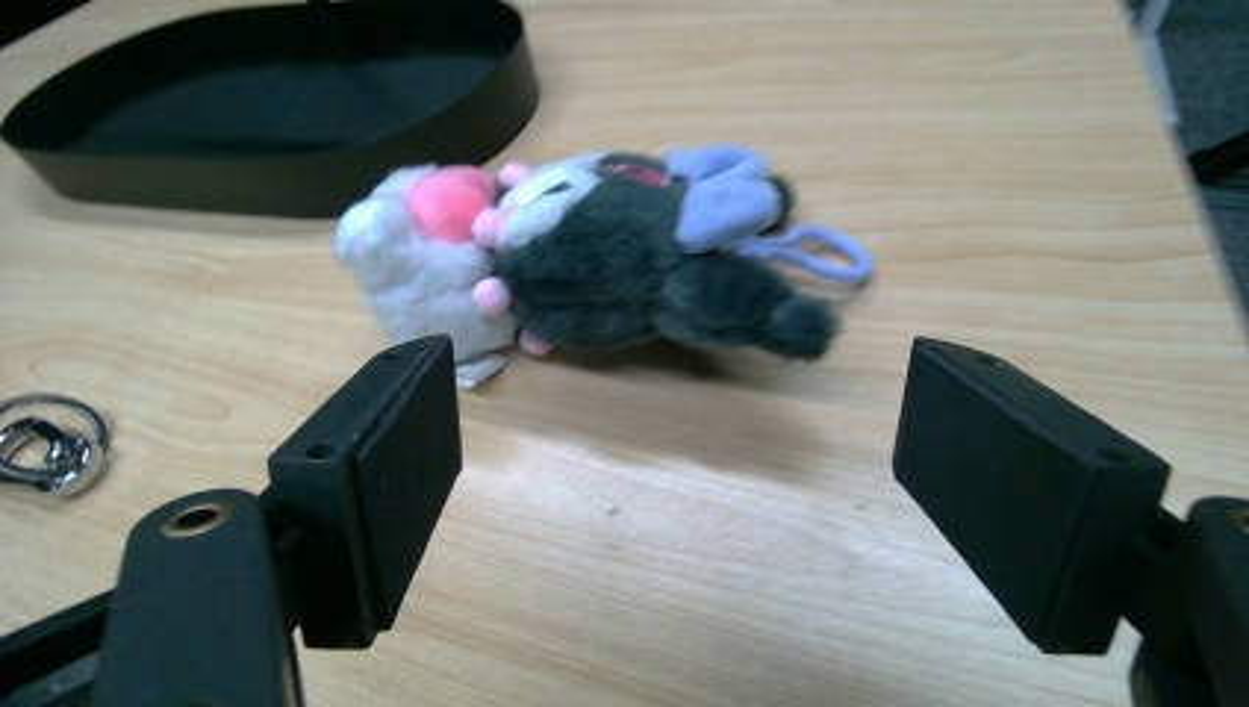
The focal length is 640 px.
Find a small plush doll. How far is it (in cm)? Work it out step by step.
Position in the image: (405, 243)
Edges: (359, 288), (490, 271)
Size in pixels = √((490 - 359)² + (288 - 271)²) = 132 px
Actual size ≈ 3.6 cm
Depth = focal length · actual size / size in pixels = 640 · 3.6 / 132 = 17.5 cm
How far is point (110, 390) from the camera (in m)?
0.221
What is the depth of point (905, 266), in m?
0.192
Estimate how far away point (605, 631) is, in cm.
13.7
